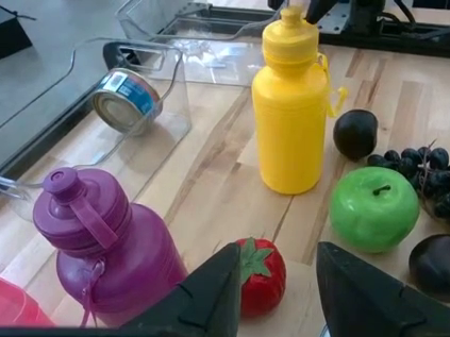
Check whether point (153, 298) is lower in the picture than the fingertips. Yes
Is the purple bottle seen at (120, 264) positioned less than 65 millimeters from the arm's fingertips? No
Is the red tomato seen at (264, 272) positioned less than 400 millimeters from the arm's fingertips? Yes
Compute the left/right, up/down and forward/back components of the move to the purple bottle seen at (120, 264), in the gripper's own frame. 84 millimeters to the left, then 49 millimeters down, then 73 millimeters forward
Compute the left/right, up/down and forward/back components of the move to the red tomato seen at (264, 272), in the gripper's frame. 1 millimeter to the right, then 97 millimeters down, then 141 millimeters forward
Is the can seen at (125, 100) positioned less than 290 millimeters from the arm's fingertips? No
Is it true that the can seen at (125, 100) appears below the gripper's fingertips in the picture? No
